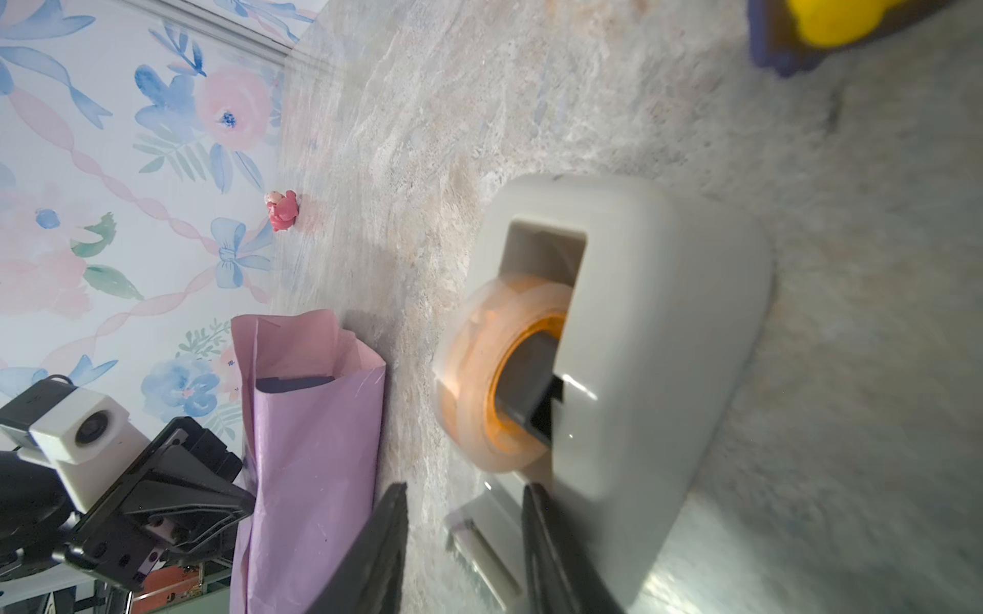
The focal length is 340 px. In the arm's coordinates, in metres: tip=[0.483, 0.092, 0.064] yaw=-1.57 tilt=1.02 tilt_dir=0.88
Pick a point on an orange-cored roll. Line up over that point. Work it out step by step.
Orange-cored roll: pixel (479, 372)
Going straight down, the gripper lands at: (510, 486)
Offset right in the picture ≈ 0.020 m (as if seen from straight overhead; perspective puts the point's pixel left of the landing spot)
Offset up in the picture ≈ 0.034 m
Picture right, in the arm's axes = (cos(yaw), sin(yaw)) = (cos(-1.57), sin(-1.57)) = (0.001, -1.000)
Picture up, in the arm's axes = (-sin(yaw), cos(yaw)) = (1.000, 0.001)
Move = offset right × picture right + offset up × picture up = 0.020 × (0.001, -1.000) + 0.034 × (1.000, 0.001) = (0.034, -0.020) m
New position = tip + move = (0.483, 0.092) + (0.034, -0.020) = (0.517, 0.072) m
Distance to move = √(0.034² + (-0.020)²) = 0.039 m
Already lined up (within 0.02 m)? 0.039 ≥ 0.02, so no
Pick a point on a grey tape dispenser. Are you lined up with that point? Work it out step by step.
Grey tape dispenser: pixel (638, 346)
Going straight down, the gripper lands at: (510, 486)
Offset right in the picture ≈ 0.049 m
Offset up in the picture ≈ 0.040 m
Picture right, in the arm's axes = (cos(yaw), sin(yaw)) = (cos(-1.57), sin(-1.57)) = (0.001, -1.000)
Picture up, in the arm's axes = (-sin(yaw), cos(yaw)) = (1.000, 0.001)
Move = offset right × picture right + offset up × picture up = 0.049 × (0.001, -1.000) + 0.040 × (1.000, 0.001) = (0.040, -0.049) m
New position = tip + move = (0.483, 0.092) + (0.040, -0.049) = (0.523, 0.043) m
Distance to move = √(0.040² + (-0.049)²) = 0.063 m
Lined up (within 0.02 m)? 0.063 ≥ 0.02, so no
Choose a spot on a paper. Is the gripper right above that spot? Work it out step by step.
Paper: pixel (314, 452)
Going straight down, the gripper lands at: (510, 486)
Offset right in the picture ≈ -0.156 m
Offset up in the picture ≈ -0.021 m (as if seen from straight overhead; perspective puts the point's pixel above the landing spot)
Picture right, in the arm's axes = (cos(yaw), sin(yaw)) = (cos(-1.57), sin(-1.57)) = (0.001, -1.000)
Picture up, in the arm's axes = (-sin(yaw), cos(yaw)) = (1.000, 0.001)
Move = offset right × picture right + offset up × picture up = -0.156 × (0.001, -1.000) + (-0.021) × (1.000, 0.001) = (-0.021, 0.156) m
New position = tip + move = (0.483, 0.092) + (-0.021, 0.156) = (0.462, 0.248) m
Distance to move = √((-0.021)² + 0.156²) = 0.157 m
Lined up (within 0.02 m)? 0.157 ≥ 0.02, so no
